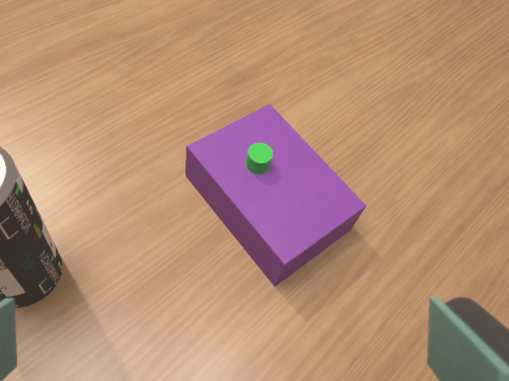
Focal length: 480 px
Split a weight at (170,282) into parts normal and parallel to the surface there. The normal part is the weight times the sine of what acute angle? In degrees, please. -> ~90°
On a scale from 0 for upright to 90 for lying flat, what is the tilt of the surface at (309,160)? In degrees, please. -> ~90°
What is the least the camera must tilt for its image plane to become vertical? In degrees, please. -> ~58°
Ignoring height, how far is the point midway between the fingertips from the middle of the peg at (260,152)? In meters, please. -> ~0.193 meters
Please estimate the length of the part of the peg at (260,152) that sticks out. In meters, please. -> ~0.016 meters
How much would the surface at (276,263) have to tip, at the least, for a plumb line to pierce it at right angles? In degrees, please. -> ~89°
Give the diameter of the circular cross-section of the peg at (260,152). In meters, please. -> ~0.020 meters
